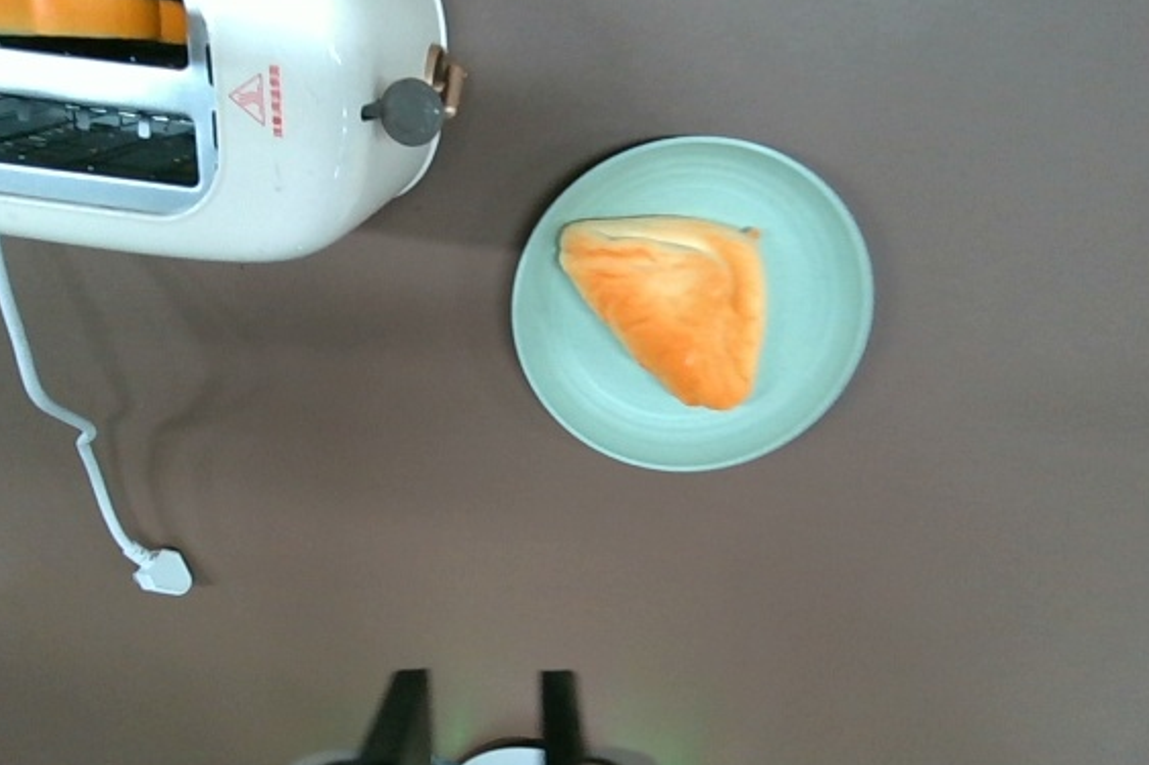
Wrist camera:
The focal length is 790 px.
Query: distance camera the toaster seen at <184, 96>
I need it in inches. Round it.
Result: It's 11 in away.
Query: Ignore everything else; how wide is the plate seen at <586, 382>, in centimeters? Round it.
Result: About 20 cm, judging by the image.
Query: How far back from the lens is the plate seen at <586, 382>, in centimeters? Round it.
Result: 48 cm, roughly.
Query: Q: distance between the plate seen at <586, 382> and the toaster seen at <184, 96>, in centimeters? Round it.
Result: Somewhere around 27 cm.
